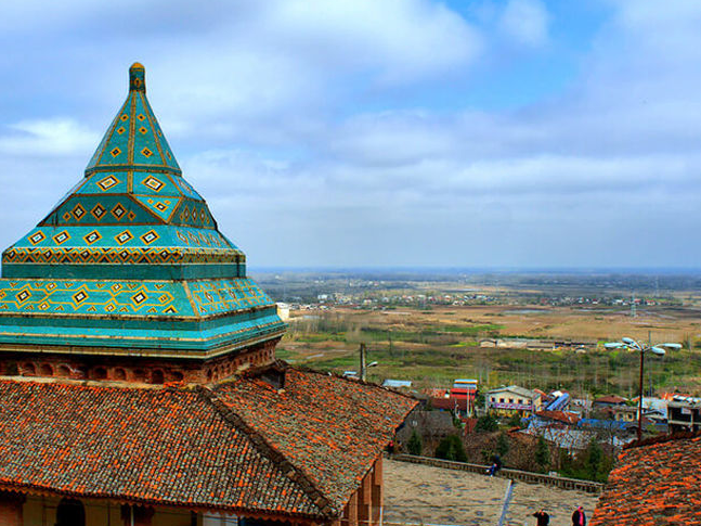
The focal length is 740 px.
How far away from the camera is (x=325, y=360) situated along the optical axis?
79123mm

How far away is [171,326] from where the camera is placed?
52.3 ft

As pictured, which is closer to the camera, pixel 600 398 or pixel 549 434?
pixel 549 434

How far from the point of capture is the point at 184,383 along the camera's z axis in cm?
1586

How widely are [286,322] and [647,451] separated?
1043 cm

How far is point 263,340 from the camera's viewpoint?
18840 millimetres

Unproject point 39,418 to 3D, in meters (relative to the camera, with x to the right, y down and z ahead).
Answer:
(-6.33, 3.17, 14.98)

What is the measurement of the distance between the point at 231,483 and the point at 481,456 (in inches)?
931

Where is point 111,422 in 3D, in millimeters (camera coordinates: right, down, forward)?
(-4743, 3167, 14562)

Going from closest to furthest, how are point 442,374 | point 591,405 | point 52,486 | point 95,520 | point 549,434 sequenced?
point 52,486, point 95,520, point 549,434, point 591,405, point 442,374

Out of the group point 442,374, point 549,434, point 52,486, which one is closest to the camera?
point 52,486

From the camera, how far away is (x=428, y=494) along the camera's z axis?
82.5ft

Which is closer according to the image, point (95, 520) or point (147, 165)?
point (95, 520)

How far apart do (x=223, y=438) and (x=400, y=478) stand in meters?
14.8

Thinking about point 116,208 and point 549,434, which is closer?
point 116,208

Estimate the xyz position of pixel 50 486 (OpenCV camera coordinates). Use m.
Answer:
(-5.23, 3.90, 12.78)

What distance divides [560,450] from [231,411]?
22855mm

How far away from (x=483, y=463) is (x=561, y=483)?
6000mm

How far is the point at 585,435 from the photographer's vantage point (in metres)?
44.4

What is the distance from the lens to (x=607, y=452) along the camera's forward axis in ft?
122

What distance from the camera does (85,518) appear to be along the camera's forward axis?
1558 centimetres

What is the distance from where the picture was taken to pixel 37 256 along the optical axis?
18012mm

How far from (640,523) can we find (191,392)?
9.08 metres
